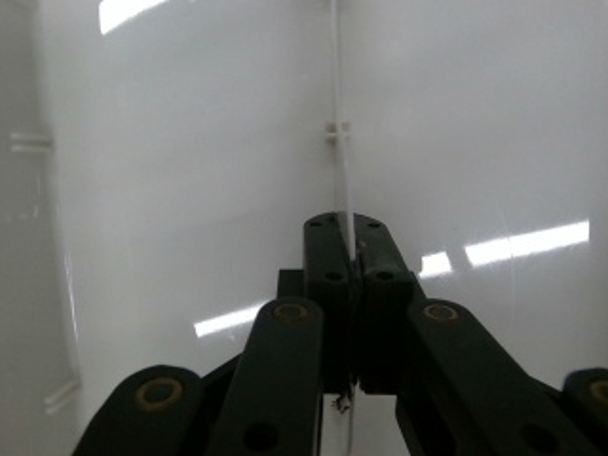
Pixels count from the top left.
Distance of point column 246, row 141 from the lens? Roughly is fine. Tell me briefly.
7in.
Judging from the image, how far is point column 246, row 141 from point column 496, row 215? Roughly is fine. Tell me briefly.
Roughly 4in in a straight line.
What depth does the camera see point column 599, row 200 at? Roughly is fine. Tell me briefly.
6in.
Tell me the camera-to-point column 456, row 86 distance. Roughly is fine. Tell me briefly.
Roughly 6in.
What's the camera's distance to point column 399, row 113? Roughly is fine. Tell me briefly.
Roughly 7in from the viewpoint.
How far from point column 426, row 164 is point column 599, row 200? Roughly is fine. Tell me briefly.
Best guess: 3in.
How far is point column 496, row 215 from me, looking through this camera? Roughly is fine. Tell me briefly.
About 7in from the camera.
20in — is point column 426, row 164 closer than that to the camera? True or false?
True
